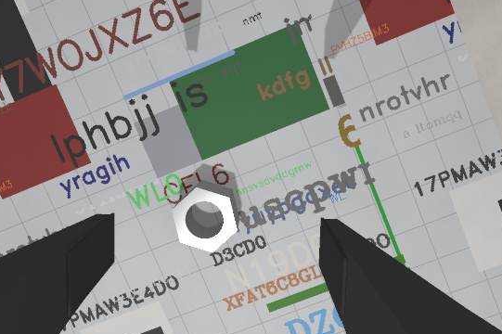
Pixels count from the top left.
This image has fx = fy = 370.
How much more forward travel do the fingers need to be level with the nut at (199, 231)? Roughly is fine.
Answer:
12 cm
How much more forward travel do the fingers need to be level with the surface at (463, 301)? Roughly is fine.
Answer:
12 cm
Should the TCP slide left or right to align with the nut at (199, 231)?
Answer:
left
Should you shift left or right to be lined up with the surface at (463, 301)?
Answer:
right
